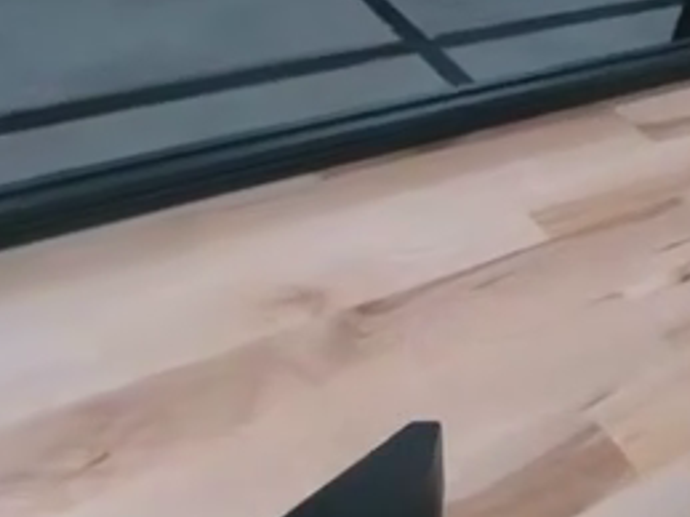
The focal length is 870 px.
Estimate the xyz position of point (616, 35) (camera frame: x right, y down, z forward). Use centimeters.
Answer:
(80.1, -66.0, 248.7)

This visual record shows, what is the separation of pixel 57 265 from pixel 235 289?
2.95 inches

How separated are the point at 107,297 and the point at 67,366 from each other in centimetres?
4.0

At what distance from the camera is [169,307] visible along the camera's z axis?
14.90 inches

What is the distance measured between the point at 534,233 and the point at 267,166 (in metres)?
0.14

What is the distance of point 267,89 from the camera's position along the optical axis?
215.9 cm

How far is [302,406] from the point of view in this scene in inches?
13.47

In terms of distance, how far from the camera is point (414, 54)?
2.34 m

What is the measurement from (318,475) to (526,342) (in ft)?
0.37

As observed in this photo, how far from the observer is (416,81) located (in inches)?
87.55

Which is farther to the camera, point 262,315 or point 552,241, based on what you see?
point 552,241

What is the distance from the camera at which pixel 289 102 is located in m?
2.12

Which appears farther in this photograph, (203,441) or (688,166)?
(688,166)

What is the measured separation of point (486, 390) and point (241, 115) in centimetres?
177.5

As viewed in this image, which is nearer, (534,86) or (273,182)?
(273,182)

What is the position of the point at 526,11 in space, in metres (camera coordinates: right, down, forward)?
(0.543, -0.736, 2.564)

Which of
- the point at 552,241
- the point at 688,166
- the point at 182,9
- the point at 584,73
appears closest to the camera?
the point at 552,241

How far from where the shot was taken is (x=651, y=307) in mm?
391

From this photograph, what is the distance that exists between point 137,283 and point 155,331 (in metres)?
0.03

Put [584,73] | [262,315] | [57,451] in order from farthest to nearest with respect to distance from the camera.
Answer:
[584,73], [262,315], [57,451]

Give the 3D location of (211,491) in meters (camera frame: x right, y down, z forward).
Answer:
(-0.045, 0.082, 0.312)

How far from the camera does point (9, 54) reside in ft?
7.27

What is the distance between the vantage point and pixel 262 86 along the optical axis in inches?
85.40
